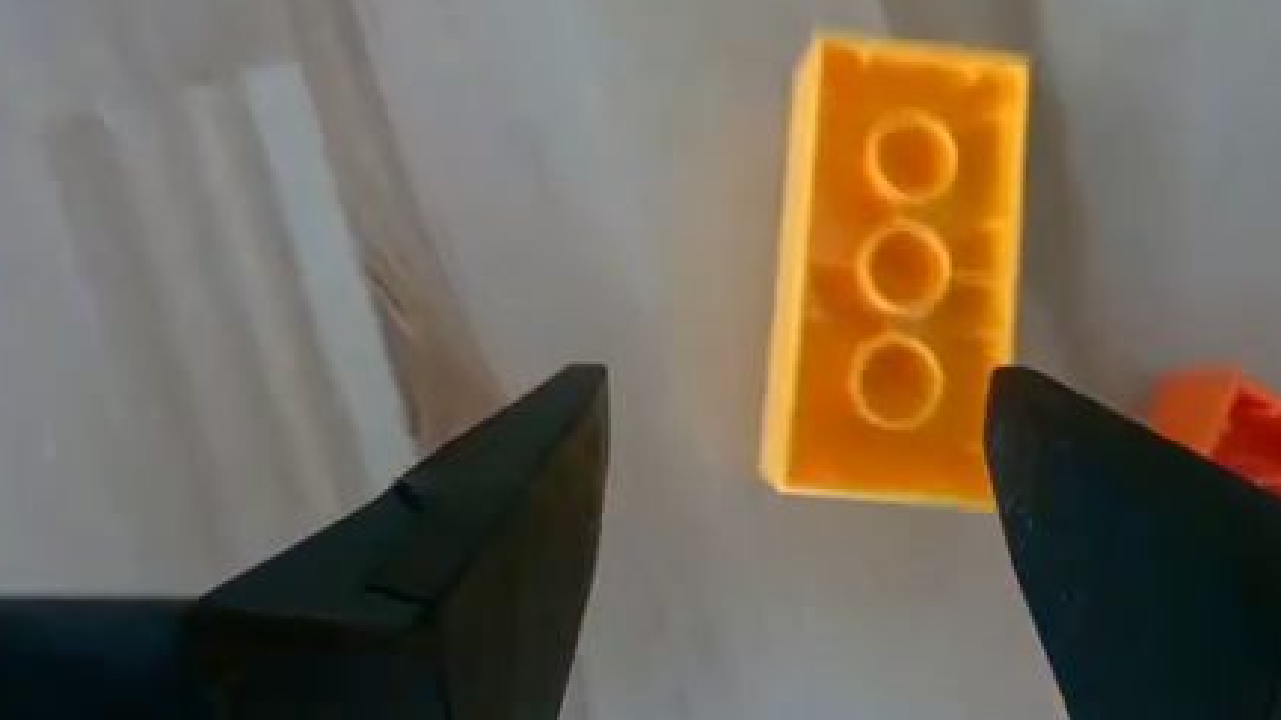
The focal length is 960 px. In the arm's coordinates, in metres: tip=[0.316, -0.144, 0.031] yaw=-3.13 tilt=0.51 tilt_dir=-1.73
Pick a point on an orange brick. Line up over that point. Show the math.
Orange brick: at (894, 309)
Where the gripper would land: (788, 414)
Error right in the picture ≈ 0.014 m
Error up in the picture ≈ 0.014 m
Picture right, in the arm's axes = (cos(yaw), sin(yaw)) = (cos(-3.13), sin(-3.13)) = (-1.000, -0.012)
Picture up, in the arm's axes = (-sin(yaw), cos(yaw)) = (0.012, -1.000)
Move = error right · picture right + error up · picture up = 0.014 · (-1.000, -0.012) + 0.014 · (0.012, -1.000) = (-0.014, -0.014) m
Target = tip + move = (0.316, -0.144) + (-0.014, -0.014) = (0.302, -0.158) m
Distance to move = √((-0.014)² + (-0.014)²) = 0.01980 m
Lined up before moving (within 0.02 m)? 0.01980 < 0.02, so yes
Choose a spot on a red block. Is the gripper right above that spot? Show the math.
Red block: at (1217, 413)
Where the gripper would land: (788, 414)
Error right in the picture ≈ 0.063 m
Error up in the picture ≈ -0.001 m
Picture right, in the arm's axes = (cos(yaw), sin(yaw)) = (cos(-3.13), sin(-3.13)) = (-1.000, -0.012)
Picture up, in the arm's axes = (-sin(yaw), cos(yaw)) = (0.012, -1.000)
Move = error right · picture right + error up · picture up = 0.063 · (-1.000, -0.012) + (-0.001) · (0.012, -1.000) = (-0.063, 0.000) m
Target = tip + move = (0.316, -0.144) + (-0.063, 0.000) = (0.253, -0.144) m
Distance to move = √((-0.063)² + 0.000²) = 0.063 m
Lined up (within 0.02 m)? 0.063 ≥ 0.02, so no
